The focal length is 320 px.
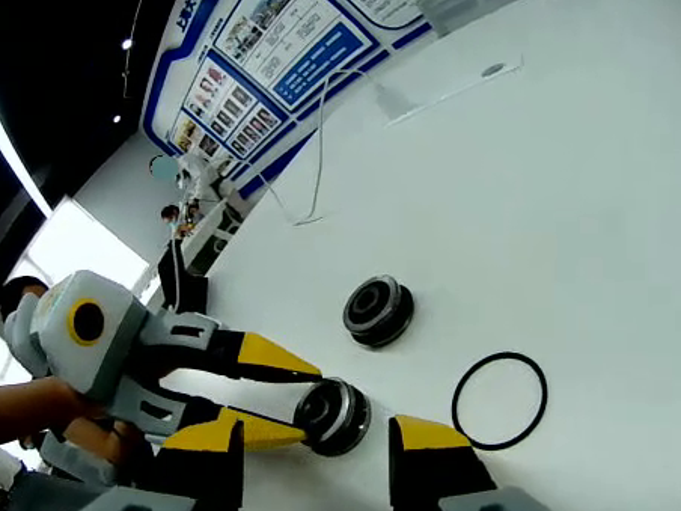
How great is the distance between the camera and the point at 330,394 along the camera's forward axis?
154 mm

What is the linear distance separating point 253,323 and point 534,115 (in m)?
0.353

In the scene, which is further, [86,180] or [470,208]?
[86,180]

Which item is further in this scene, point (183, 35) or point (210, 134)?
point (210, 134)

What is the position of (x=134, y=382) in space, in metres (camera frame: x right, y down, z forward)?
(-0.121, 0.074, 0.149)

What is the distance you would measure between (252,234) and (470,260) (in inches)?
21.04

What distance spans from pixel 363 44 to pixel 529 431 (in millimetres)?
2348

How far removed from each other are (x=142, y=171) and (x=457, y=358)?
15.201ft

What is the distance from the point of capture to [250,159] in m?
3.322

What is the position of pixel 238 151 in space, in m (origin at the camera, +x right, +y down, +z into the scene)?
(-1.108, -1.166, 3.284)

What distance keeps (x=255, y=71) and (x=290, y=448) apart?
111.75 inches

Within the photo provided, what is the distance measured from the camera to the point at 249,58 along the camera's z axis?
2233 mm

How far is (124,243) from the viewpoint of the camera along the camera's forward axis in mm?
3492

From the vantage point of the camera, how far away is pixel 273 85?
7.936 feet

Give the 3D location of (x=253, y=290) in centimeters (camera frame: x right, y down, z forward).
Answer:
(-11.5, 4.6, 41.2)

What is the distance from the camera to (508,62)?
32.7cm

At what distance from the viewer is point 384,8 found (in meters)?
1.583

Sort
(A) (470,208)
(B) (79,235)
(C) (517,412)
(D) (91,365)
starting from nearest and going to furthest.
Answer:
(C) (517,412) < (D) (91,365) < (A) (470,208) < (B) (79,235)

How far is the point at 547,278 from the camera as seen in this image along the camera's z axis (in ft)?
0.431

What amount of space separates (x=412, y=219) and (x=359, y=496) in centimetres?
20.2

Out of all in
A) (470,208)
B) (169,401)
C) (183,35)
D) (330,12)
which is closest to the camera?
(169,401)

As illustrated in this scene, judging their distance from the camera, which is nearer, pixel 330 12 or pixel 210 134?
pixel 330 12

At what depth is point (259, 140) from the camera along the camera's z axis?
3035 millimetres
